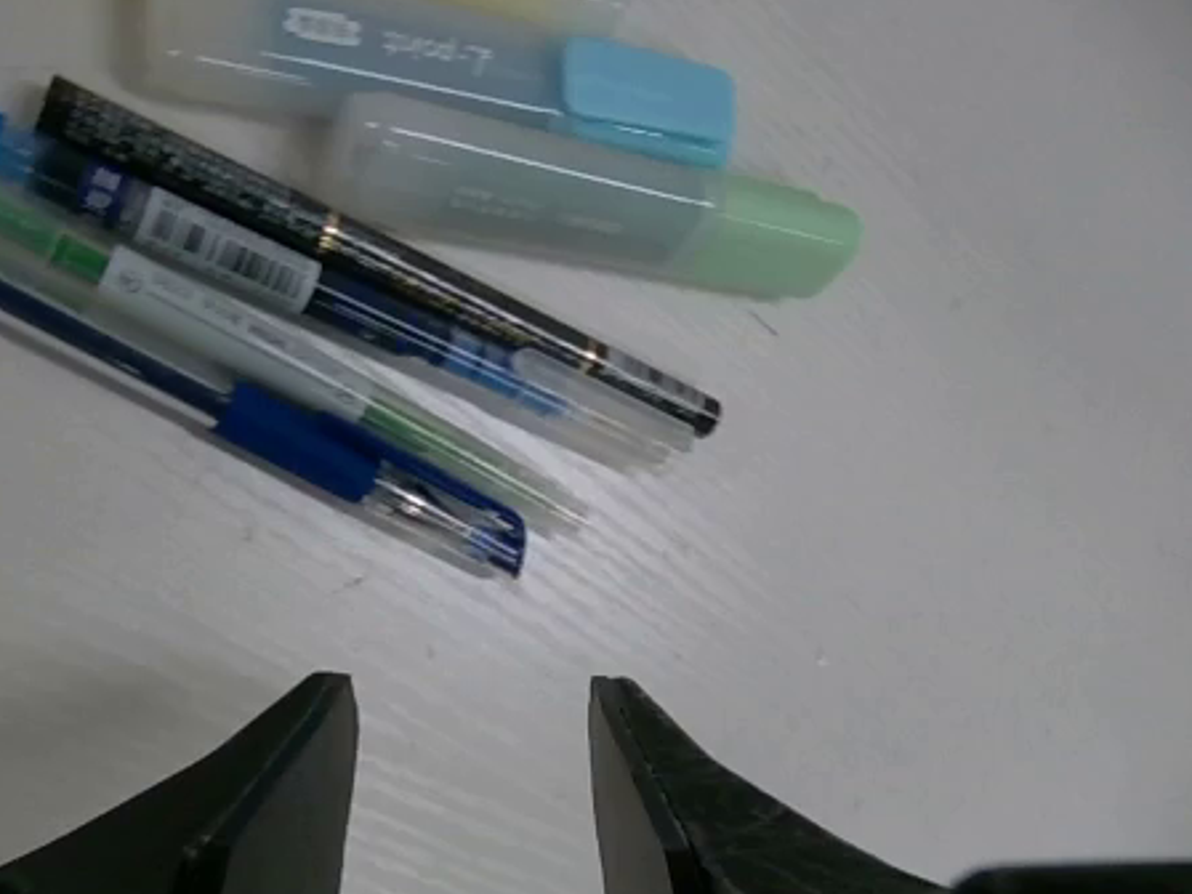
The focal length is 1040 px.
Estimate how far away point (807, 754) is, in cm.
25.6
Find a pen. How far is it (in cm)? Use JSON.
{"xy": [91, 123], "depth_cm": 16.2}
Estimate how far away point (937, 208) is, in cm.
26.6
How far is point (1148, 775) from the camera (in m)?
0.329
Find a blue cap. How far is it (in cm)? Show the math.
Position in the image: (642, 102)
Endpoints: (635, 149), (659, 54)
Apparent span = √((659 - 635)² + (149 - 54)²) = 98 px
True span ≈ 2.0 cm
Distance = focal length × true span / apparent span = 1040 × 2.0 / 98 = 21.2 cm
